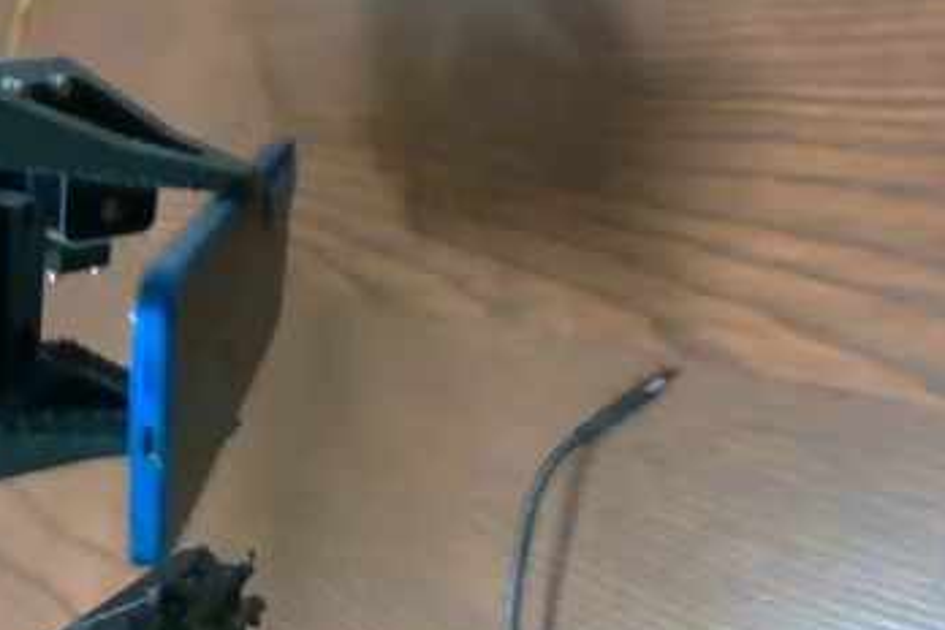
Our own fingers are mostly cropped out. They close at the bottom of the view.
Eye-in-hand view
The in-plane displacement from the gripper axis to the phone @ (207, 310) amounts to 9.0 cm left and 2.6 cm down.
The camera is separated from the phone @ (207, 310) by 21.6 cm.
